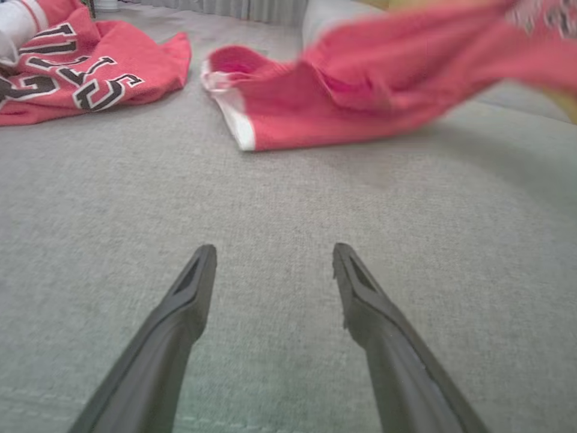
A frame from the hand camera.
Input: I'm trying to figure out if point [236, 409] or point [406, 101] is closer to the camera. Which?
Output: point [236, 409]
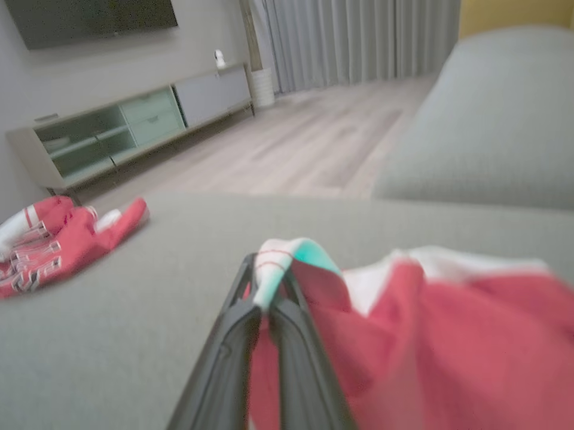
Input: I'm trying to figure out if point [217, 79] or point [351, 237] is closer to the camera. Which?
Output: point [351, 237]
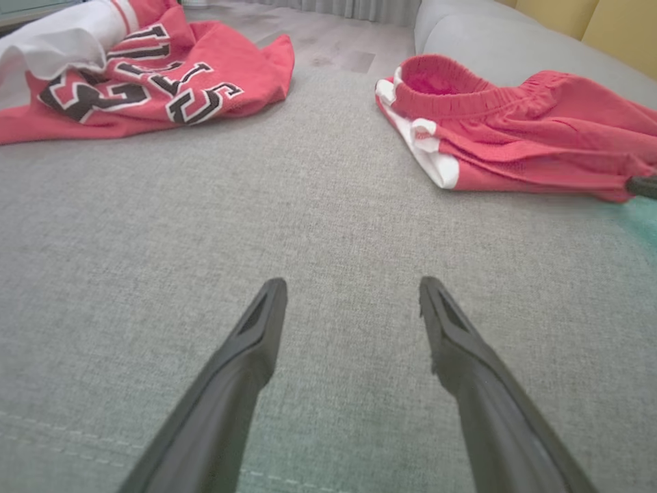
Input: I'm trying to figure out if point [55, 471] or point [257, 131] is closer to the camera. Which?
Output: point [55, 471]
